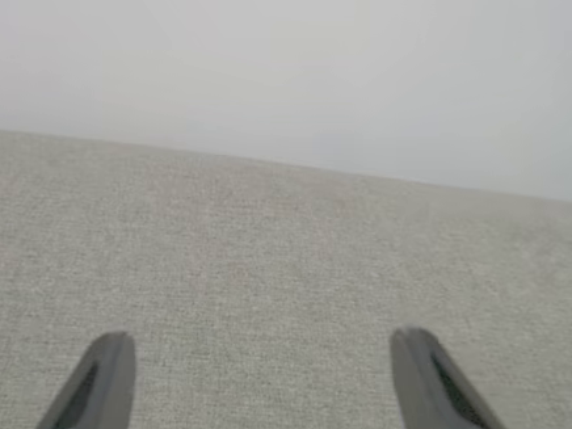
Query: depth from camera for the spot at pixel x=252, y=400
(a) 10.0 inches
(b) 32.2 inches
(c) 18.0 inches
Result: a
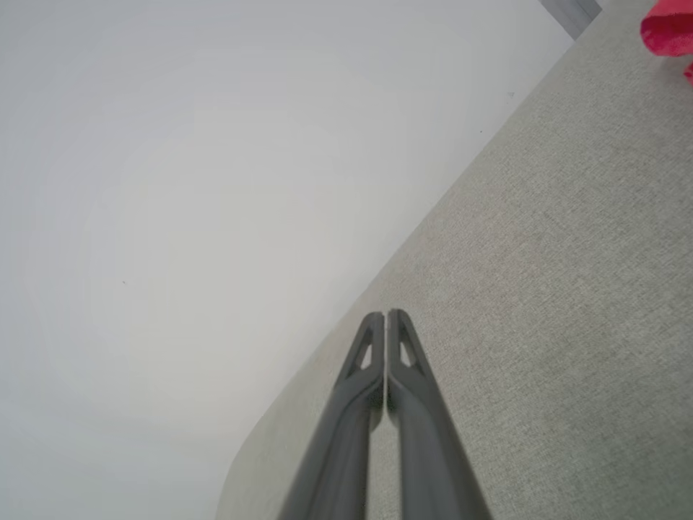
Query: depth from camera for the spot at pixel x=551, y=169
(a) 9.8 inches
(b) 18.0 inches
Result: a
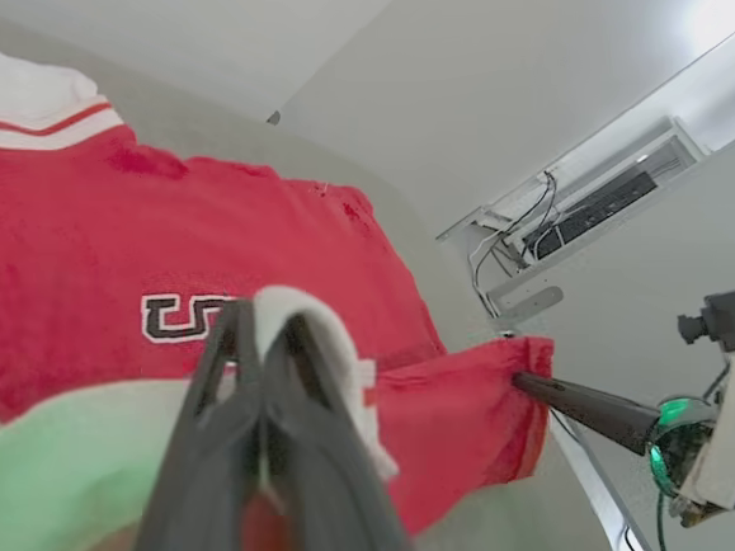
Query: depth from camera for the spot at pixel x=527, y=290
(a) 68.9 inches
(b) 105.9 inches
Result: a
